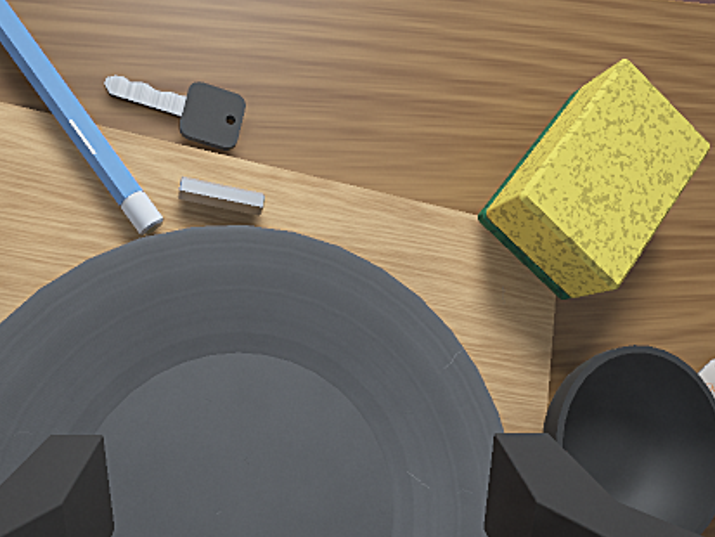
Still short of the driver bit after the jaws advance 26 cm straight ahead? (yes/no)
No.
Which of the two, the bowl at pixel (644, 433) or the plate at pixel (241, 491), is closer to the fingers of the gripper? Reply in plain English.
Comparing distances from the fingertips to the bowl at pixel (644, 433) and to the plate at pixel (241, 491), the shorter one belongs to the plate.
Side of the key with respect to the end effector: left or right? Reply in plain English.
Horizontally, the key is offset from the gripper to the left.
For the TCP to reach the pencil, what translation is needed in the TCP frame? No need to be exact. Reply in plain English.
Your fingertips get to the pencil if you move the hand 9 cm to the left, 7 cm up and 15 cm forward.
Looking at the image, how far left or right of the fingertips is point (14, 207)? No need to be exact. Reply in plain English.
Measured sideways from the fingers, the position of point (14, 207) is 10 cm to the left.
